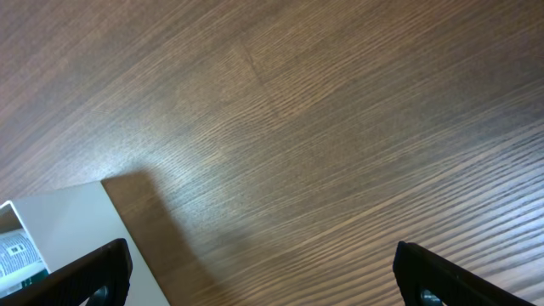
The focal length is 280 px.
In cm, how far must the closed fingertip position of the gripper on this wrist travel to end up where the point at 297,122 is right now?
20.6

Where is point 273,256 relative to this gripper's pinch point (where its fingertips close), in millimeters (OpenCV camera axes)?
(4, 80, 209)

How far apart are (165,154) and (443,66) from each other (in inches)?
11.94

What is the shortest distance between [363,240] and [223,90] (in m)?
0.216

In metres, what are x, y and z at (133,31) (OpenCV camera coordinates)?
(-0.159, -0.141, 0.321)

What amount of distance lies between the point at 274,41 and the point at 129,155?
0.217 meters

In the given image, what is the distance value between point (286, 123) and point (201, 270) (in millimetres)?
198

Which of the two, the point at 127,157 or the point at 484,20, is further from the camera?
the point at 127,157

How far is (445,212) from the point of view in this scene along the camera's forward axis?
263 mm

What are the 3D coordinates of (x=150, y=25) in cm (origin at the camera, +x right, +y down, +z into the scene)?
(-13.7, -14.7, 31.6)

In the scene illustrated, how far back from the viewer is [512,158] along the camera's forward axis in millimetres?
248

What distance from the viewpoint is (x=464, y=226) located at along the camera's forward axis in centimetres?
26.0

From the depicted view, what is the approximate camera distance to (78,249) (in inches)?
10.70

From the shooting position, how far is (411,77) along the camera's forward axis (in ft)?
0.857

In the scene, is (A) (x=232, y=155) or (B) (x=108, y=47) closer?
(A) (x=232, y=155)

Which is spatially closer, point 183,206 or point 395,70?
point 395,70

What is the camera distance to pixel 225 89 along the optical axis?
0.991 feet

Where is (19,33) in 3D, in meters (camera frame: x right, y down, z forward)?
(-0.324, -0.154, 0.356)

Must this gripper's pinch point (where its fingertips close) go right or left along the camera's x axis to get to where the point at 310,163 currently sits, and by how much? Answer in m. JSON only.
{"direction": "right", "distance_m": 0.043}

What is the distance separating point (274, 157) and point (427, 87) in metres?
0.163

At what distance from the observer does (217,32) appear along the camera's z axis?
30.0cm

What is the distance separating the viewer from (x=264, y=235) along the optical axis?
0.996ft

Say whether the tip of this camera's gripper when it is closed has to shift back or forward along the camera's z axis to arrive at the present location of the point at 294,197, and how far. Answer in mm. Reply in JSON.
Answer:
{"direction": "forward", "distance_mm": 199}

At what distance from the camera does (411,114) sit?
26.3 cm

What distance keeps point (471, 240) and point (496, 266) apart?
0.104ft
